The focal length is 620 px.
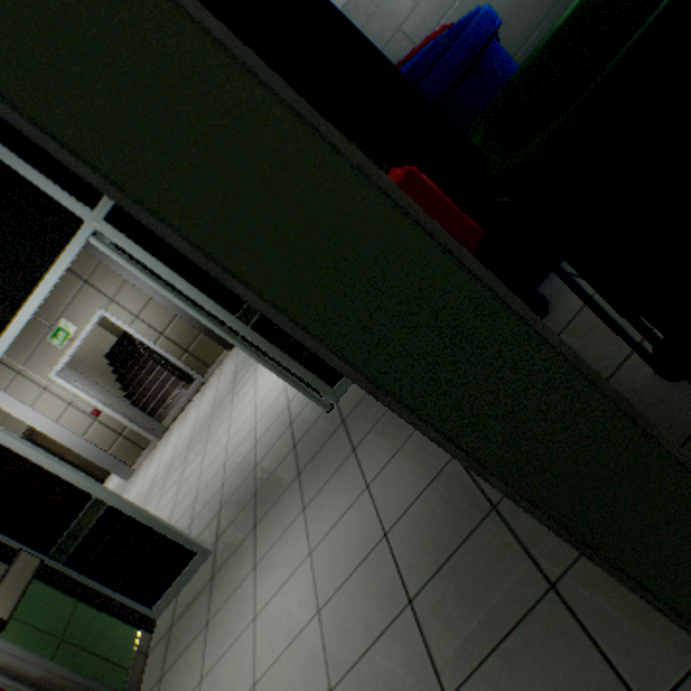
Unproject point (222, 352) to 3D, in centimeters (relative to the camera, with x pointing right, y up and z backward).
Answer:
(-218, -17, -1147)

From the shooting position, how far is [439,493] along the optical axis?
2.67m

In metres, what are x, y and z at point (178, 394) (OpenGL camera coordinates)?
(-3.47, -1.10, -13.28)

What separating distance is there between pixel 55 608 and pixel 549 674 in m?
3.89

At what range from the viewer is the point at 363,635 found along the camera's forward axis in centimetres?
245

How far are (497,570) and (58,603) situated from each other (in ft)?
12.0

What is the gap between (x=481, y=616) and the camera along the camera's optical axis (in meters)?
1.97

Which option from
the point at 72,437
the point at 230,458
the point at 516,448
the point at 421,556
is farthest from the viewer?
the point at 72,437

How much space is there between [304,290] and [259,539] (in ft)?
12.0

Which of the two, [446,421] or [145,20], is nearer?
[145,20]

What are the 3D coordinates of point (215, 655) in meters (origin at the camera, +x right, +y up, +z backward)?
(-0.75, -1.81, -3.53)

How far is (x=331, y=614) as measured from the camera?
2.77m

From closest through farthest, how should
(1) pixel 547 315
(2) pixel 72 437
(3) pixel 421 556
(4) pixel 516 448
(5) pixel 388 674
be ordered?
(4) pixel 516 448 → (5) pixel 388 674 → (3) pixel 421 556 → (1) pixel 547 315 → (2) pixel 72 437

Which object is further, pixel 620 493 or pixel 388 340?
pixel 620 493

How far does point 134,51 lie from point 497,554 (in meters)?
1.91

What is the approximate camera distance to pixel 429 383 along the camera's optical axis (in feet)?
2.78

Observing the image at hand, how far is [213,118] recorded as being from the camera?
74cm

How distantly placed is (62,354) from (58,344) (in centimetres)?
18

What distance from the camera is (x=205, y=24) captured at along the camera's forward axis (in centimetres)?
76

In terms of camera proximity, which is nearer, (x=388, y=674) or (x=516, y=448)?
(x=516, y=448)

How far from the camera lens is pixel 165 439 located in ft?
37.0

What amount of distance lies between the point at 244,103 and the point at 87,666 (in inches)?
175

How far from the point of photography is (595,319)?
8.33ft
